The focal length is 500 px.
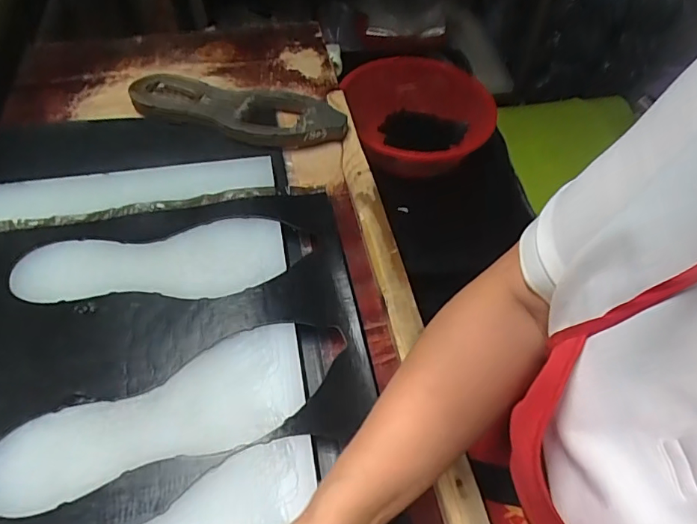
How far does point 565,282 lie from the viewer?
295 mm

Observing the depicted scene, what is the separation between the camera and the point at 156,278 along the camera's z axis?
50.6 cm

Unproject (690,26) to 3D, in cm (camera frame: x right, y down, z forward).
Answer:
(110.5, -76.0, 160.7)

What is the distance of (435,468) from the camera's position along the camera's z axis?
0.335 m

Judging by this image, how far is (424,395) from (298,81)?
1.852 feet

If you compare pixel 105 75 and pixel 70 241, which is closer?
pixel 70 241

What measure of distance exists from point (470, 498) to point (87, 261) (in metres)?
0.431

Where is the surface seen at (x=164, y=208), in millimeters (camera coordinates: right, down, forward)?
(-208, -61, 563)

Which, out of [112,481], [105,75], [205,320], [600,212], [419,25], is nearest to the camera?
[600,212]

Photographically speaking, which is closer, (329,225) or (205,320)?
(205,320)

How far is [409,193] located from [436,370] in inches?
34.56

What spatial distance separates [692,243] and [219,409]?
368mm

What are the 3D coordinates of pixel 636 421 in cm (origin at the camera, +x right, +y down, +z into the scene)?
(14.1, 7.8, 24.4)

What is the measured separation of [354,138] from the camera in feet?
2.235

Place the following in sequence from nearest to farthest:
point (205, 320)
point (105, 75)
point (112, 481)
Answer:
point (112, 481), point (205, 320), point (105, 75)

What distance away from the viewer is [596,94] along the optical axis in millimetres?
1861

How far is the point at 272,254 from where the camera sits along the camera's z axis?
1.737 feet

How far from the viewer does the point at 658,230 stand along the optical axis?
24.1cm

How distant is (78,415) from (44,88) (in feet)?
1.626

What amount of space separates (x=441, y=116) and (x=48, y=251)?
42.95 inches

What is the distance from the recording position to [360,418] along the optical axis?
443 millimetres

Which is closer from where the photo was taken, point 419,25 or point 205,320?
point 205,320

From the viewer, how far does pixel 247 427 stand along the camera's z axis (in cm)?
42.8
